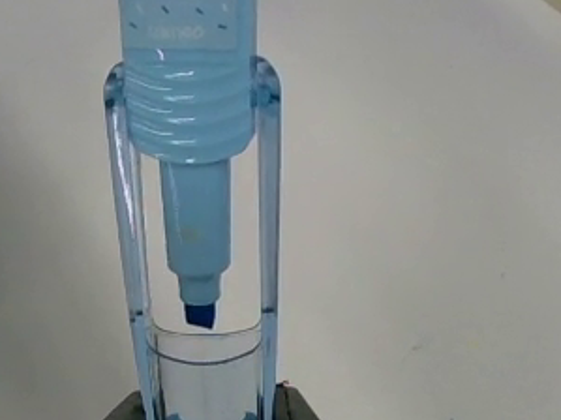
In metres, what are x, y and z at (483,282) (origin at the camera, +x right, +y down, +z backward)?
(0.087, 0.032, -0.324)

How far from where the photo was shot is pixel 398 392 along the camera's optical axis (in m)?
0.312

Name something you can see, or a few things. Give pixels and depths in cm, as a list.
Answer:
- marker (188,135): 10.9 cm

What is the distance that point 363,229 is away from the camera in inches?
13.66

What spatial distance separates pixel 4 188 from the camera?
408 millimetres

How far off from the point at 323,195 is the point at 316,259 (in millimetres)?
32

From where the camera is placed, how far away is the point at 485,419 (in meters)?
0.299

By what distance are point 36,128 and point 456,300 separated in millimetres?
249

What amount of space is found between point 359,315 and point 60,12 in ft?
0.859

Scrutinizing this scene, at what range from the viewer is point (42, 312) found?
370 millimetres

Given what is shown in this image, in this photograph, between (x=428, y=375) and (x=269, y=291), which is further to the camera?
(x=428, y=375)

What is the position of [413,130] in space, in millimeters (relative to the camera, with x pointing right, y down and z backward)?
(63, -37, -362)

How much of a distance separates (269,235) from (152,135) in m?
0.025

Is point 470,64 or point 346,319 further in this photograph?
point 470,64

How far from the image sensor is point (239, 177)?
116mm

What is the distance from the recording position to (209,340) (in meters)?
0.121

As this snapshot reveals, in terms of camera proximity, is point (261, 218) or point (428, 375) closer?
point (261, 218)

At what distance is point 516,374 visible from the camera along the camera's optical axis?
0.998 feet
